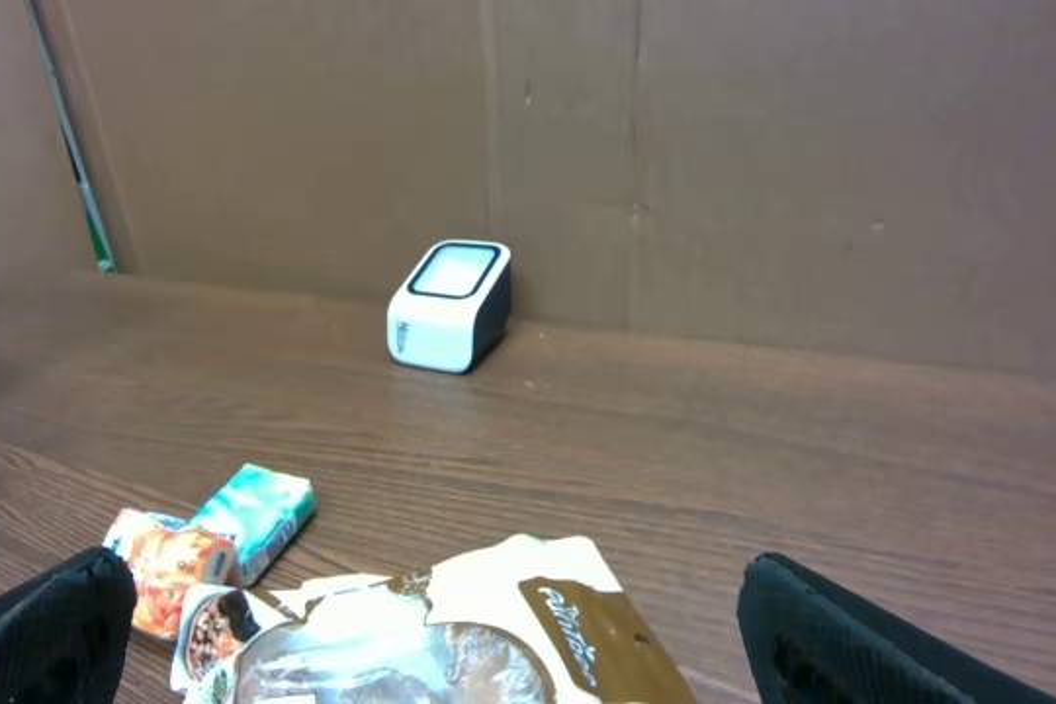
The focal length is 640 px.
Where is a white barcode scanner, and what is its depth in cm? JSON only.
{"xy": [448, 315], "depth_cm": 55.9}
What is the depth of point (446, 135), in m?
0.645
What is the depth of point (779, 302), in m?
0.559
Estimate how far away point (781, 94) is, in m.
0.499
